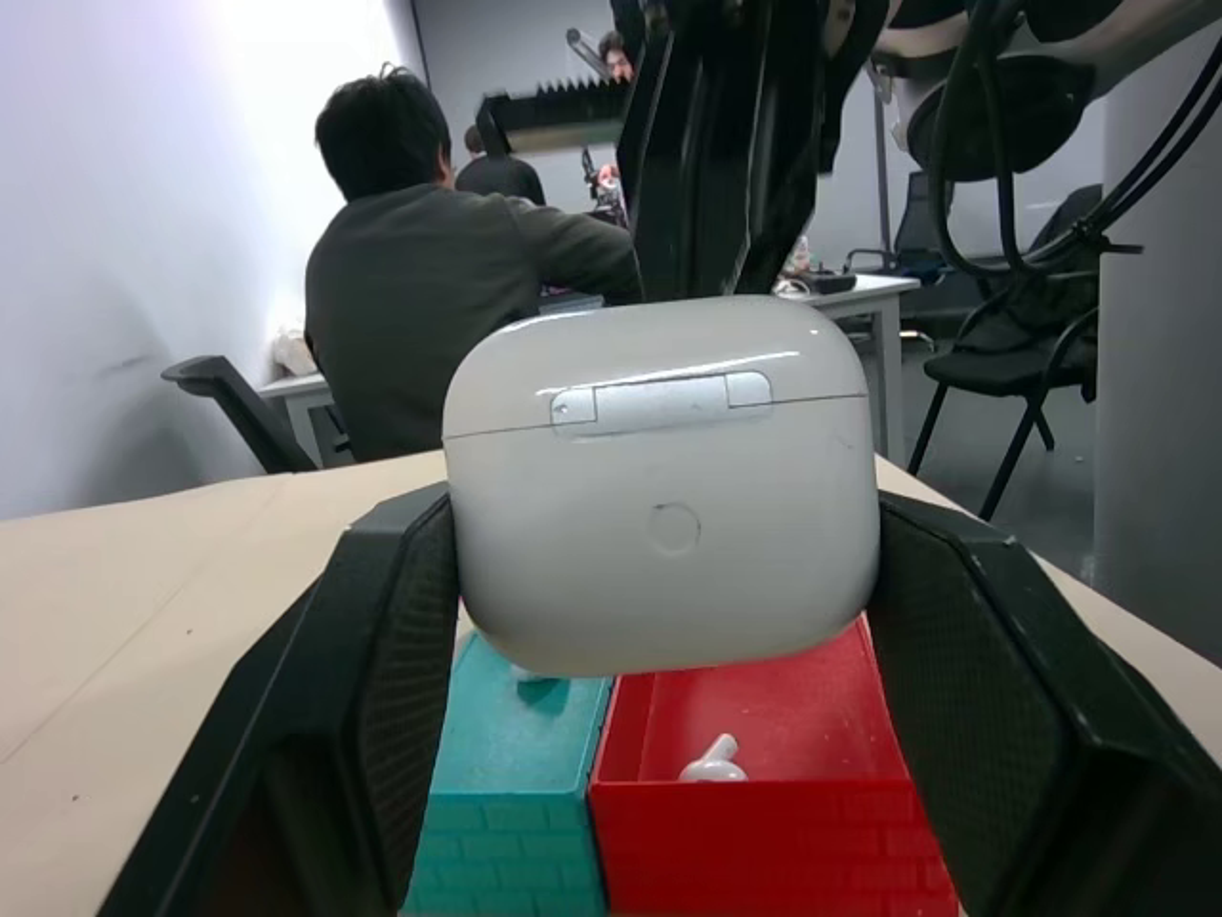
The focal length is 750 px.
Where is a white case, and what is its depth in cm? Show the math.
Location: (663, 495)
Edge pixels: (455, 509), (871, 463)
Span in the image = √((871 − 455)² + (509 − 463)²) = 419 px
Physical span ≈ 5.0 cm
Depth = focal length × physical span / span in the image = 750 × 5.0 / 419 = 8.9 cm
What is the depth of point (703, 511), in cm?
8.8
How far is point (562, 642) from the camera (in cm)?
9.1
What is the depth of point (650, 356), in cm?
8.7
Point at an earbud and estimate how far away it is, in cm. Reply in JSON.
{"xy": [715, 765], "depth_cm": 20.5}
